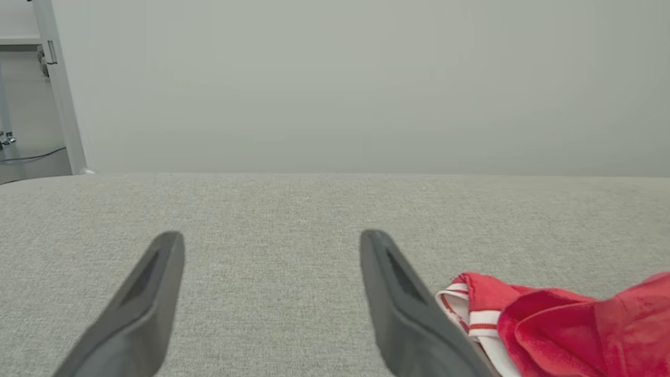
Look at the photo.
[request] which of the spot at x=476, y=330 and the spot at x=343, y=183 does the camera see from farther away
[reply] The spot at x=343, y=183.
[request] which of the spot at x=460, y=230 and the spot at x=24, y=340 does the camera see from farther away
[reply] The spot at x=460, y=230.
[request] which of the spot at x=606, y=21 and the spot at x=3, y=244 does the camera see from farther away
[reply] The spot at x=606, y=21.
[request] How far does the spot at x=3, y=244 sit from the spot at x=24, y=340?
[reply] 133 millimeters.
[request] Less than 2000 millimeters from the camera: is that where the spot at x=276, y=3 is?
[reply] Yes.
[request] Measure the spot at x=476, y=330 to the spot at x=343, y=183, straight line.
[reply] 231 millimeters.
